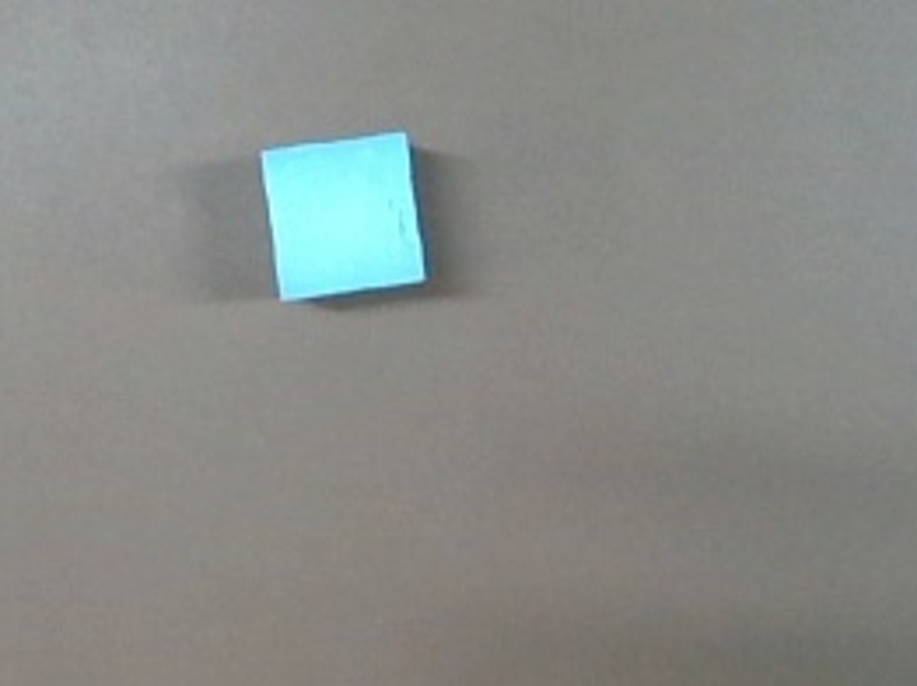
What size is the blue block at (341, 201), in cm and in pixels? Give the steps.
Real size ≈ 6.1 cm
Edge pixels: (333, 140), (354, 293)
Size in the image = √((354 − 333)² + (293 − 140)²) = 154 px
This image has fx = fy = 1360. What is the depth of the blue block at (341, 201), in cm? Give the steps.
Depth = focal length × real size ÷ size in the image = 1360 × 6.1 ÷ 154 = 53.9 cm
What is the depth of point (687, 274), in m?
0.599
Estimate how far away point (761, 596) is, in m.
0.618
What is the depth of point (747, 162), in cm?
59.1
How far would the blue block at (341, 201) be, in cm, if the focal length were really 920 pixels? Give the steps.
Depth = focal length × real size ÷ size in the image = 920 × 6.1 ÷ 154 = 36.4 cm
